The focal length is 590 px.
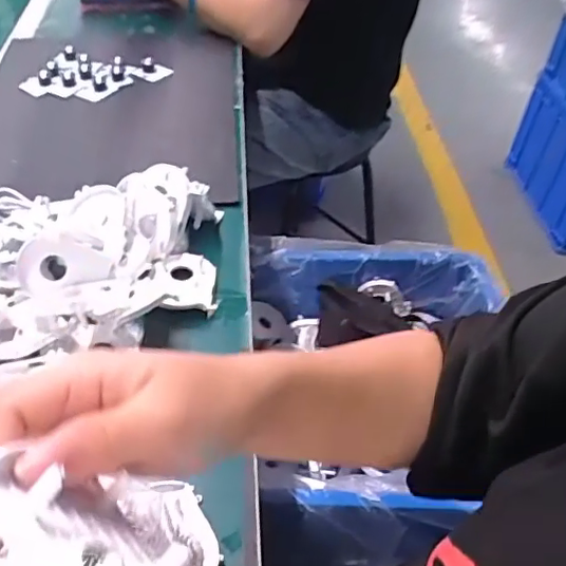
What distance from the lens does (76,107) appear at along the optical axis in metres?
0.850

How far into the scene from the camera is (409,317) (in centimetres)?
90.1

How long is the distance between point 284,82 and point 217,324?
686mm

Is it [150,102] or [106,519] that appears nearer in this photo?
[106,519]

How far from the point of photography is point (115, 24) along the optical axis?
100.9 centimetres

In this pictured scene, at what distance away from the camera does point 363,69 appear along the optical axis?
112.3 cm

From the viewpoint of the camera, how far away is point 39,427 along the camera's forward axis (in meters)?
0.184

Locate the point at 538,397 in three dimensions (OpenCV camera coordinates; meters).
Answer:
(0.115, 0.055, 0.292)

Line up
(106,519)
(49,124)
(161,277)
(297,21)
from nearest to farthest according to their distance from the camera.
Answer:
(106,519) < (161,277) < (49,124) < (297,21)

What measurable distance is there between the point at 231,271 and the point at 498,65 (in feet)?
6.897

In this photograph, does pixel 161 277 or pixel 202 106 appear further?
pixel 202 106

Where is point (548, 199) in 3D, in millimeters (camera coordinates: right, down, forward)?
(646, -189, 1695)

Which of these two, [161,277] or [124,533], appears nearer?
[124,533]

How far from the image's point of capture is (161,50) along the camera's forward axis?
2.995 feet

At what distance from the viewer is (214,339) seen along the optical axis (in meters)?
0.543

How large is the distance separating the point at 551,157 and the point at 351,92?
741 millimetres

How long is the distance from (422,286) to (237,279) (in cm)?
39.7

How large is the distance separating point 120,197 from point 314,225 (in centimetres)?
118.7

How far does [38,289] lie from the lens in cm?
50.1

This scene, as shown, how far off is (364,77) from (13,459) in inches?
42.36

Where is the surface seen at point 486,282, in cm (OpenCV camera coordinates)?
(25.7, 0.8, 84.4)

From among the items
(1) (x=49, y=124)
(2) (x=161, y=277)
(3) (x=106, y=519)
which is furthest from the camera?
(1) (x=49, y=124)

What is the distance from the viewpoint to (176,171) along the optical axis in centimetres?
59.7
